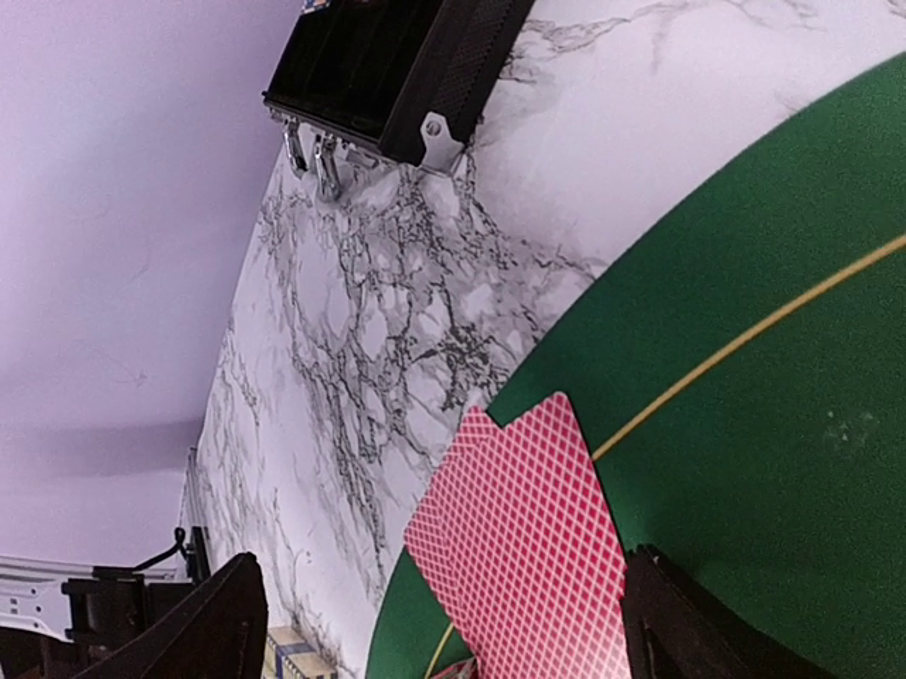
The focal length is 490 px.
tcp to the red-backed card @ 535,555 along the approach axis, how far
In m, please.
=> 0.021
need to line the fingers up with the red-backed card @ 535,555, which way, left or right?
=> right
